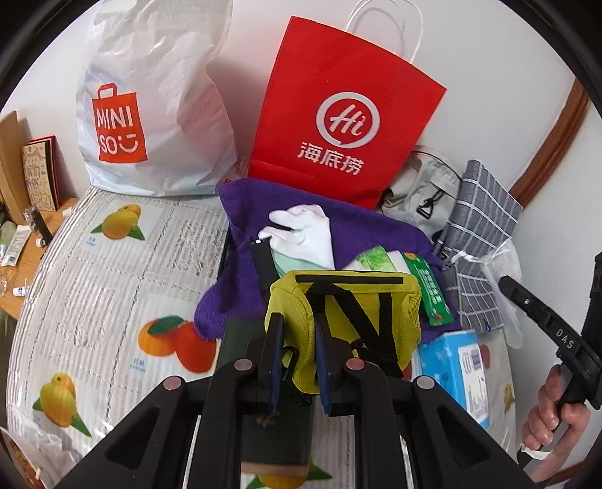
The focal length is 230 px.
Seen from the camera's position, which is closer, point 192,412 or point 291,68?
point 192,412

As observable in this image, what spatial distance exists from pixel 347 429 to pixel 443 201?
397 mm

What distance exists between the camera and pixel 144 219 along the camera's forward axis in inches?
10.07

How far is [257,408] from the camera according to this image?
6.2 centimetres

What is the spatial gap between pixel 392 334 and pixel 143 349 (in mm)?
219

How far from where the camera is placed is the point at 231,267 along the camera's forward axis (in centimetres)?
24.8

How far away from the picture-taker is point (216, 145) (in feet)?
0.858

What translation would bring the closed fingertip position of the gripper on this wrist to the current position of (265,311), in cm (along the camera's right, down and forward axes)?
(-3.3, 1.8, 10.9)

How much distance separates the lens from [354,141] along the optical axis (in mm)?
284

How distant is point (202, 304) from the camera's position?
19.4cm

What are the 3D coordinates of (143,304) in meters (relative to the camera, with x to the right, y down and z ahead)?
(-0.162, 0.046, 0.202)

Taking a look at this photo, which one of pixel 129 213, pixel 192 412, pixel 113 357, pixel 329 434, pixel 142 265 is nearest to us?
pixel 192 412

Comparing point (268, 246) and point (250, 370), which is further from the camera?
point (268, 246)

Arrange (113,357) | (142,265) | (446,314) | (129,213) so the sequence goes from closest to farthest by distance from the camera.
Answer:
(113,357) → (142,265) → (129,213) → (446,314)

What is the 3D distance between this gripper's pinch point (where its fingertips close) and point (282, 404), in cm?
6.9

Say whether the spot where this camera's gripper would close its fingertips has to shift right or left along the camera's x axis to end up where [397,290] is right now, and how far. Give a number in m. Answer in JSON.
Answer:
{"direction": "right", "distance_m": 0.065}

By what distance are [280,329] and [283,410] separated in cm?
8.5

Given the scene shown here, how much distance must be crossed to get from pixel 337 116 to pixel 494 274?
262 mm

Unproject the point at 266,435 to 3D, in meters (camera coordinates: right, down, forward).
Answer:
(-0.021, 0.120, 0.126)

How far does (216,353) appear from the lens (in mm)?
203

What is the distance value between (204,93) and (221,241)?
7.23 inches

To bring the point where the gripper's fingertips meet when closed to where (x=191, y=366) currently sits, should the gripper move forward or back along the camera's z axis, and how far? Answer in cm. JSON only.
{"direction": "forward", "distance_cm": 5.7}

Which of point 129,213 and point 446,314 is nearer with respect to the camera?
point 129,213

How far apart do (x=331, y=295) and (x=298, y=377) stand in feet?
0.165

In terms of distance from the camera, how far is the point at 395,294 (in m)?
0.138

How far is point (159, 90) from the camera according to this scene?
144 millimetres

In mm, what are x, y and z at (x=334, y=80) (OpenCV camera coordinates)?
(45, -219, 215)
